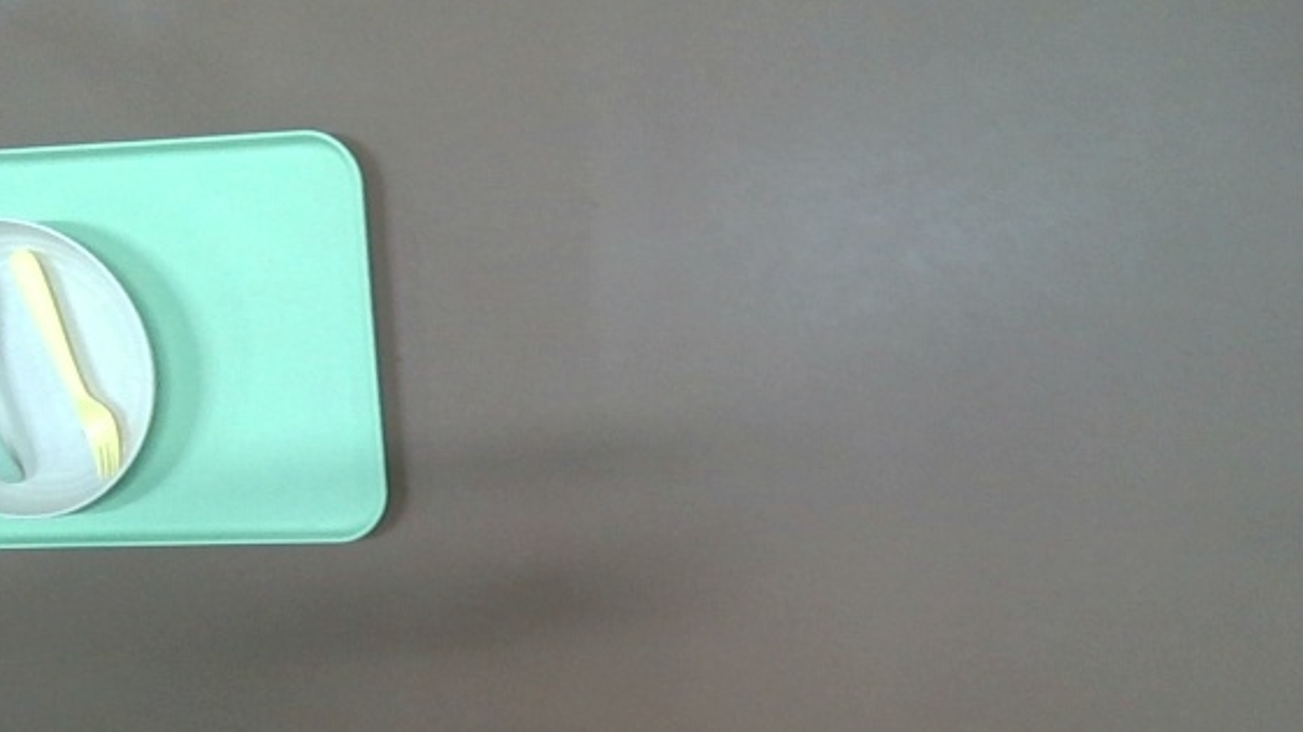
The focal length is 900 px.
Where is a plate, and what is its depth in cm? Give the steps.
Pixel: (31, 375)
Opposite edges: (24, 221), (24, 517)
Span in pixels = 517 - 221 = 296 px
Actual span ≈ 19.8 cm
Distance = focal length · actual span / span in pixels = 900 · 19.8 / 296 = 60.2 cm
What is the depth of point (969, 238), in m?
0.544
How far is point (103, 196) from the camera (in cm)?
58.6
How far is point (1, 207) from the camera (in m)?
0.593
